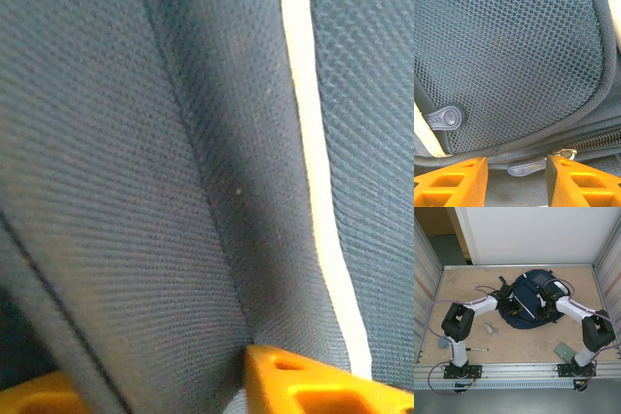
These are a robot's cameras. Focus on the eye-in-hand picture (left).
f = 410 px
The student bag at [114, 178] sits 0.054 metres from the camera.
From the camera's viewpoint, the farther of the surface at [412, 219] and the surface at [176, 251] is the surface at [412, 219].
The estimated depth of the surface at [385, 315] from the camera is 0.110 metres.
Of the pair the surface at [180, 150] and the surface at [10, 193], the one farther out is the surface at [180, 150].
The surface at [168, 403] has a depth from the camera of 0.068 metres.
